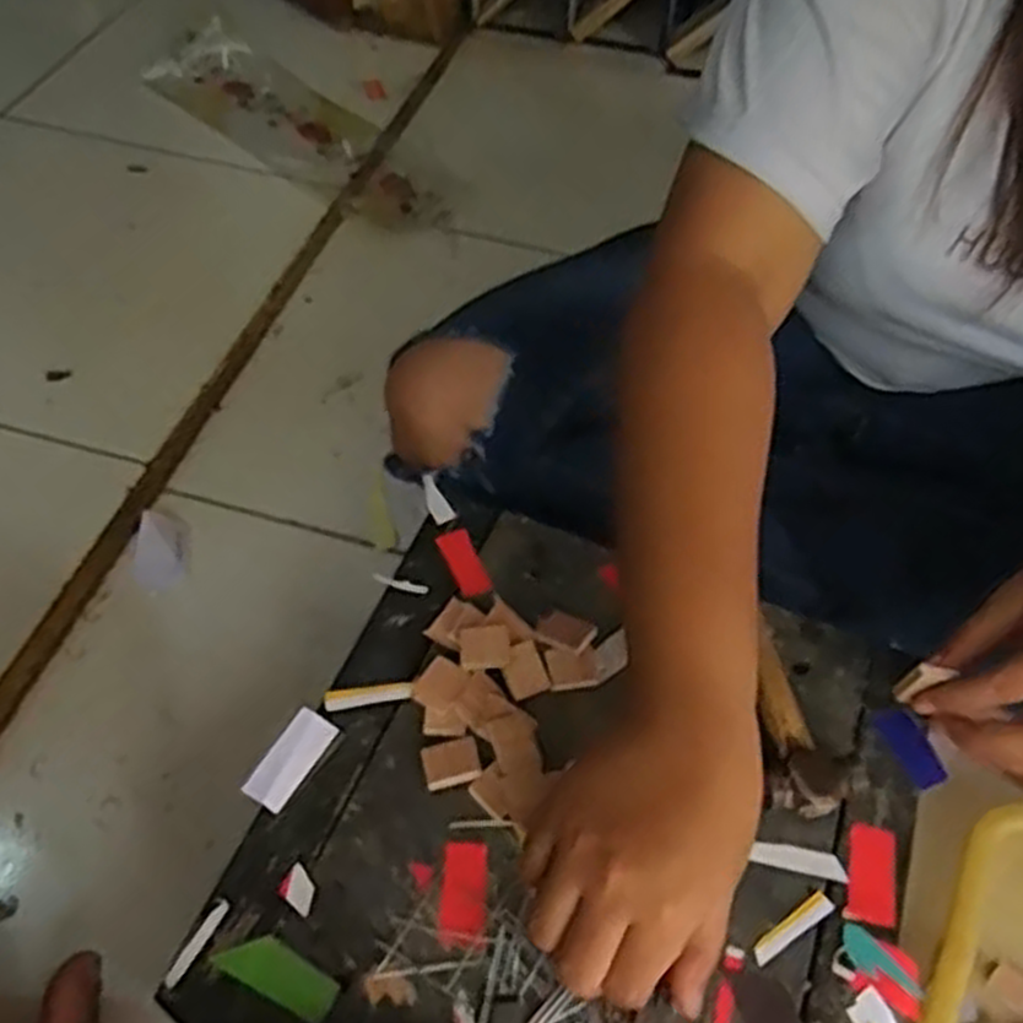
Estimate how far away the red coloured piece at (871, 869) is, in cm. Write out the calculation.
Endpoints: (874, 826), (870, 925)
Real span ≈ 4.3 cm
Apparent span = sqrt((874 - 870)^2 + (925 - 826)^2) = 99 px
Focal length ≈ 990 px
Distance from the camera = focal length * real span / apparent span = 990 * 4.3 / 99 = 43.0 cm
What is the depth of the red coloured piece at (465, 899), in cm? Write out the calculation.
Endpoints: (463, 841), (461, 945)
Real span ≈ 4.4 cm
Apparent span = sqrt((463 - 461)^2 + (945 - 841)^2) = 104 px
Distance from the camera = focal length * real span / apparent span = 990 * 4.4 / 104 = 41.9 cm
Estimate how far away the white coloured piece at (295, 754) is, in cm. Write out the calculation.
Endpoints: (323, 716), (256, 803)
Real span ≈ 4.9 cm
Apparent span = sqrt((323 - 256)^2 + (803 - 716)^2) = 110 px
Distance from the camera = focal length * real span / apparent span = 990 * 4.9 / 110 = 44.1 cm
